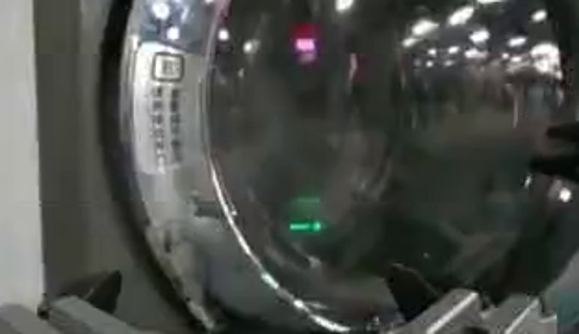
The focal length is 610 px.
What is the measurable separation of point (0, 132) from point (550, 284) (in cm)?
95.6

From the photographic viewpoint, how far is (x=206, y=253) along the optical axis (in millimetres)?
492

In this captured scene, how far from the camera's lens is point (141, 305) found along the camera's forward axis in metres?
0.525

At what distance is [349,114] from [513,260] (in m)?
0.223

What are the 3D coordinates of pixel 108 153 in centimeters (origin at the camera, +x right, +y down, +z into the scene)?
(-15.4, -1.2, 50.9)

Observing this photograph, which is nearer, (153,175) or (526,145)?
(153,175)

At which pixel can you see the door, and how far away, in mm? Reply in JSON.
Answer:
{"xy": [381, 86], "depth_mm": 645}

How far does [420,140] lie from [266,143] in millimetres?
178

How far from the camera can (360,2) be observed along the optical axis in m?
0.618

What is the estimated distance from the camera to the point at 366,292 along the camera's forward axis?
61.0cm

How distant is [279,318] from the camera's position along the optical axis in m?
0.507

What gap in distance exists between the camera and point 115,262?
519 millimetres

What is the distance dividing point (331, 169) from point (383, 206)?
7.2 centimetres

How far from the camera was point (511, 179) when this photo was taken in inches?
26.36

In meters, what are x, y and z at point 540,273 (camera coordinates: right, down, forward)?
(0.246, 0.105, 0.636)

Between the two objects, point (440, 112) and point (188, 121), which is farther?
point (440, 112)

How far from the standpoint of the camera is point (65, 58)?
1.627 ft
